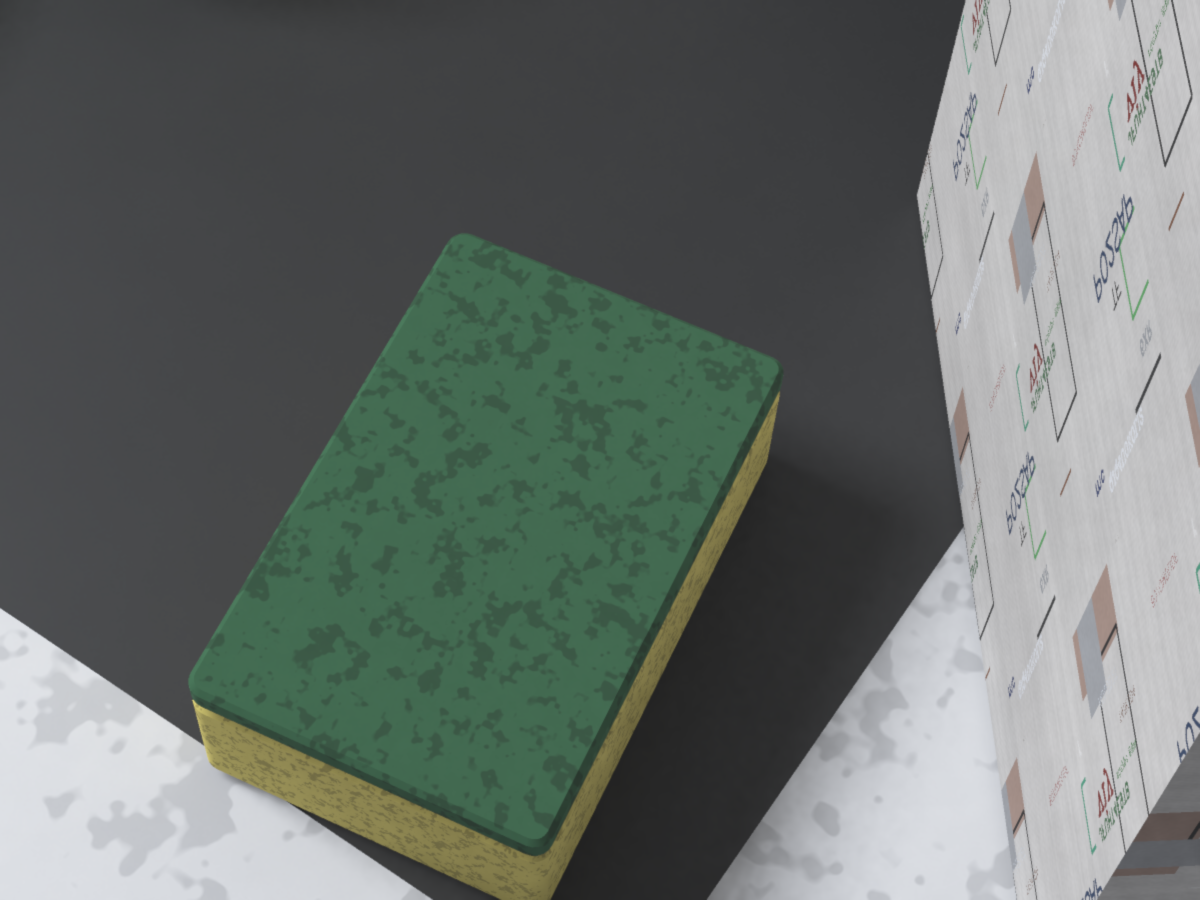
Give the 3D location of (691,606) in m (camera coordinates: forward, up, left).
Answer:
(0.465, -0.029, -0.017)

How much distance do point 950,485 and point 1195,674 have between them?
0.510 feet

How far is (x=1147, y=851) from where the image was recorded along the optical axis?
37.2 centimetres

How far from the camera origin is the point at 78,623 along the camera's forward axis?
466 millimetres

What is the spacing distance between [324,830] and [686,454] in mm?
92

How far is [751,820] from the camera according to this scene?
45.2 centimetres

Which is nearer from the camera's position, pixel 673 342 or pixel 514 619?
pixel 514 619

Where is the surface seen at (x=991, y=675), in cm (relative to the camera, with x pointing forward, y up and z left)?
(46.1, -4.1, -7.1)

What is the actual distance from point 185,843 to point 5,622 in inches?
2.19

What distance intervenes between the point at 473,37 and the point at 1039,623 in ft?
0.62

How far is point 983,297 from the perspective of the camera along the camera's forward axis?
45.7 centimetres

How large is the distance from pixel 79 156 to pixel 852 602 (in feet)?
0.59

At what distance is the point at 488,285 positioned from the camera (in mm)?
464

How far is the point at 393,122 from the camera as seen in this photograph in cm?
52.4

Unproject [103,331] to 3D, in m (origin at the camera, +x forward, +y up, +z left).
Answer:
(0.497, 0.023, 0.097)

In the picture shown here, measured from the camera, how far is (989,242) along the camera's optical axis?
45.1cm

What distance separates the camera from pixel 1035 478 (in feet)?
1.38

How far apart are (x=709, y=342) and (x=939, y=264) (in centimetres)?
6.2

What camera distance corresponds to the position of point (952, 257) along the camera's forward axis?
0.48 m
